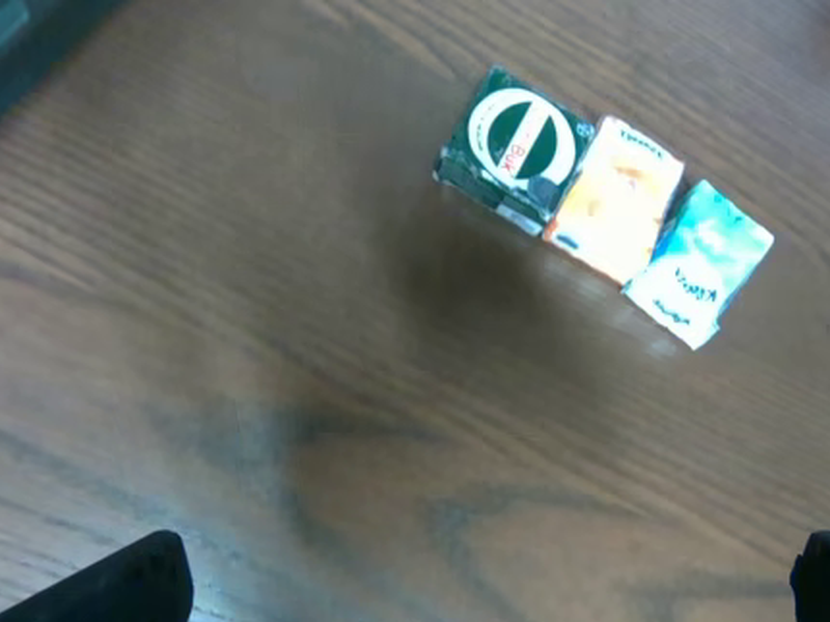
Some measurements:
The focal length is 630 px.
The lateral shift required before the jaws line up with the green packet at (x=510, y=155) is 0.012 m right.
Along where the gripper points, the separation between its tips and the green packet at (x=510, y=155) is 0.244 m.
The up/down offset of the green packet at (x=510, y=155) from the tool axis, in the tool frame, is 0.023 m up.
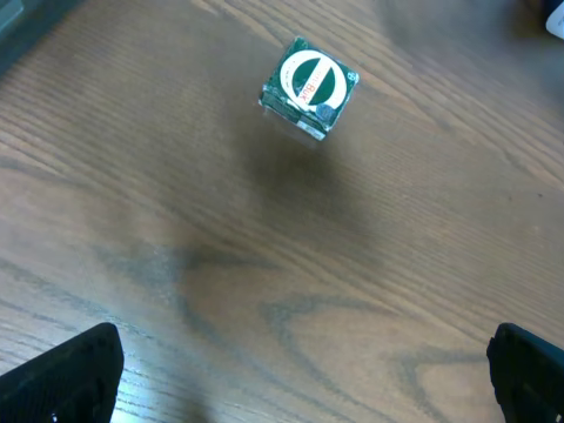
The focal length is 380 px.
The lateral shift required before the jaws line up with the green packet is 0.004 m right.
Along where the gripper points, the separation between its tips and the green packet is 0.243 m.
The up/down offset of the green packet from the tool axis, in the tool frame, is 0.028 m up.
